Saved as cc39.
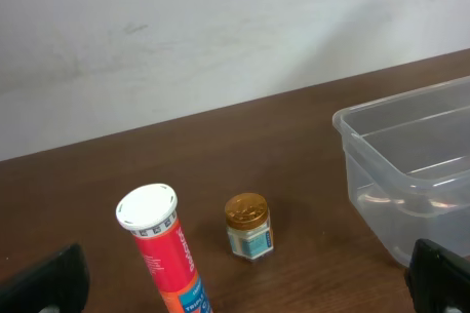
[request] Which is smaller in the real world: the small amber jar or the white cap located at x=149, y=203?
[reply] white cap
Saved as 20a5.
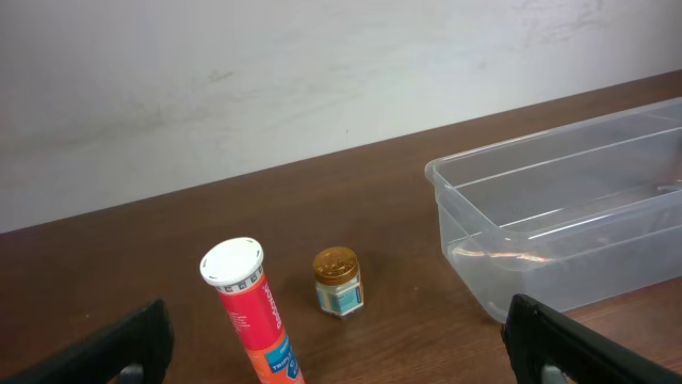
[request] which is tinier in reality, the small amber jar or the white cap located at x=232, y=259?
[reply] white cap
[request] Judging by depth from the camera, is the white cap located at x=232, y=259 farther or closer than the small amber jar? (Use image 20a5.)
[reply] closer
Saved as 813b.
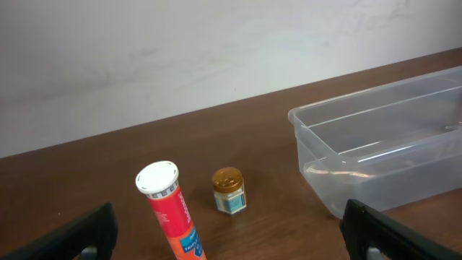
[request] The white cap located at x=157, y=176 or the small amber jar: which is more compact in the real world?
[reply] white cap
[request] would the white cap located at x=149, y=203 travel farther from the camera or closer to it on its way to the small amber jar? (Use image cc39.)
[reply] farther
